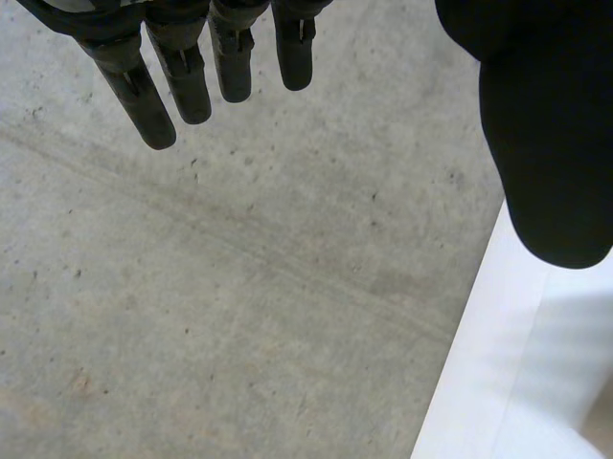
Q: How far are the spot at pixel (389, 110) and the spot at pixel (533, 317) from each other (cm)? Digits only.
A: 36.3
Q: Looking at this photo, what's the depth of the spot at pixel (368, 170) (cm)? Digits only.
A: 54.0
Q: What is the Euclidean distance between the spot at pixel (59, 53) and the spot at pixel (172, 192) (cm)? Digits only.
A: 31.0
Q: What distance is the spot at pixel (59, 53) from the camera at (cm)? Digits only.
A: 59.1
Q: Along the viewing direction, how far away is the spot at pixel (42, 125) (cm)? Digits only.
A: 56.1
